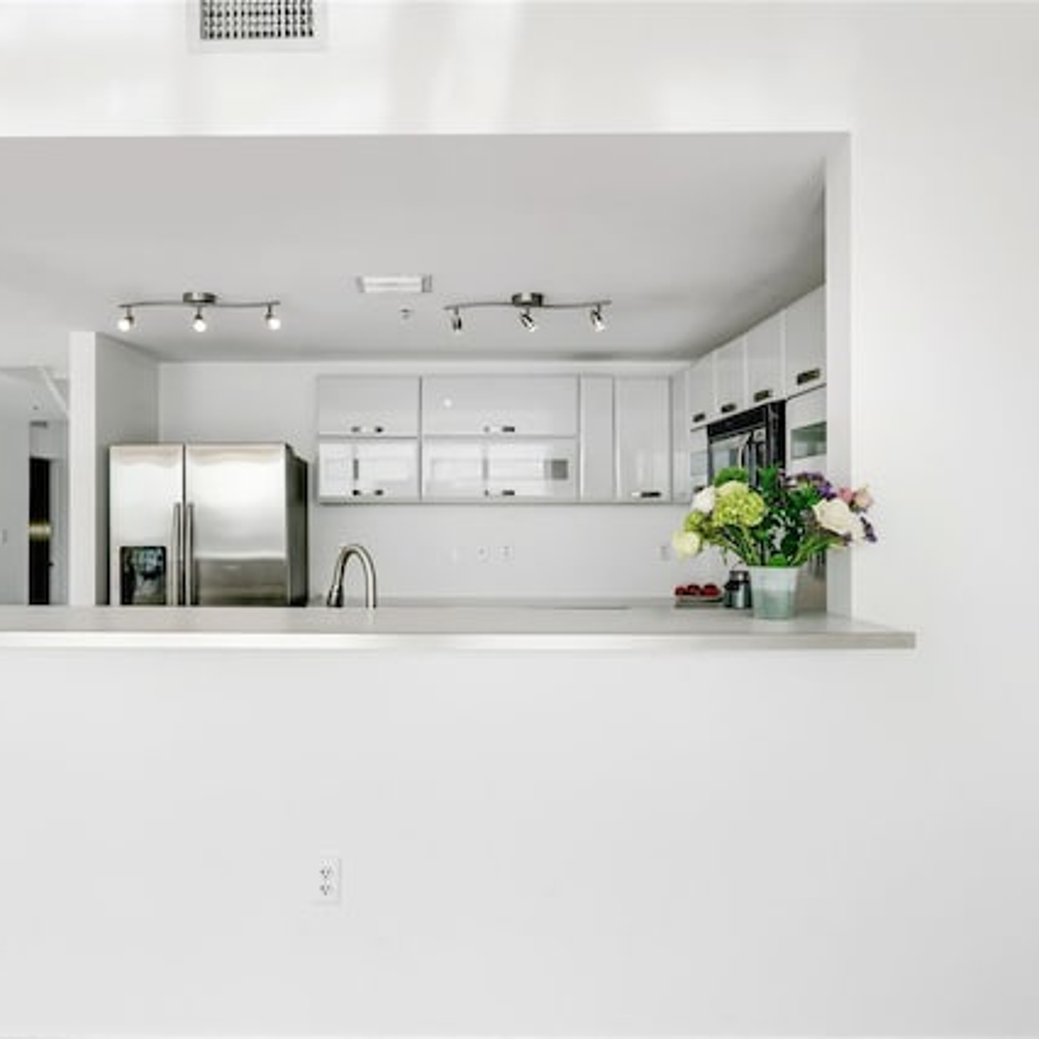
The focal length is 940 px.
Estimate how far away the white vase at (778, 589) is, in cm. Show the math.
Edges: (747, 570), (801, 570)
True size ≈ 12.0 cm
Apparent size = 801 − 747 = 54 px
Depth = focal length × true size / apparent size = 940 × 12.0 / 54 = 208.9 cm
